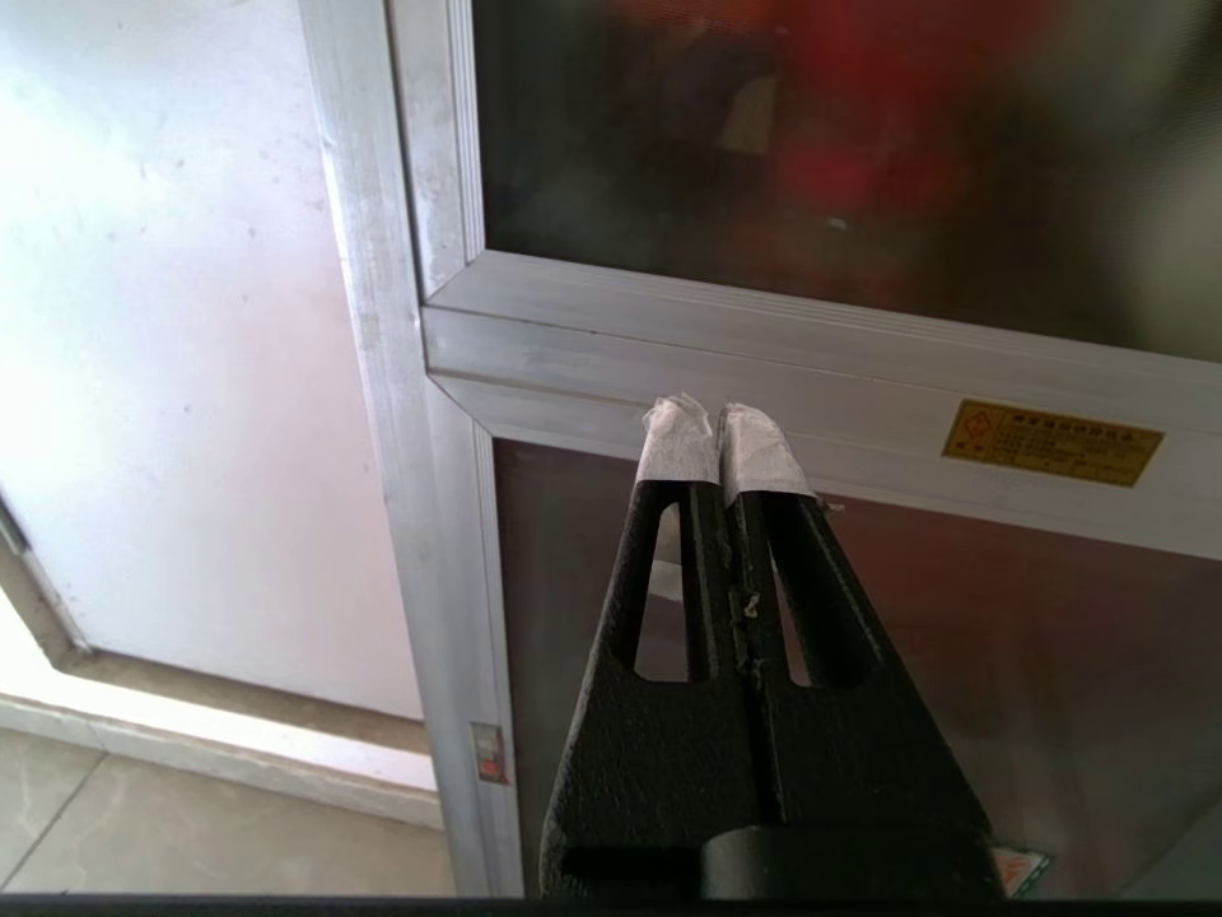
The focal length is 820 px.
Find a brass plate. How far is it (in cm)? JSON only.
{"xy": [1052, 443], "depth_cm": 41.4}
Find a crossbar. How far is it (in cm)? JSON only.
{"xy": [909, 383], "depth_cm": 40.9}
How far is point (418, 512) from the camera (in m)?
0.537
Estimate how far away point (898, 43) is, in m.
0.322
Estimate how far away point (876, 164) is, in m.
0.352
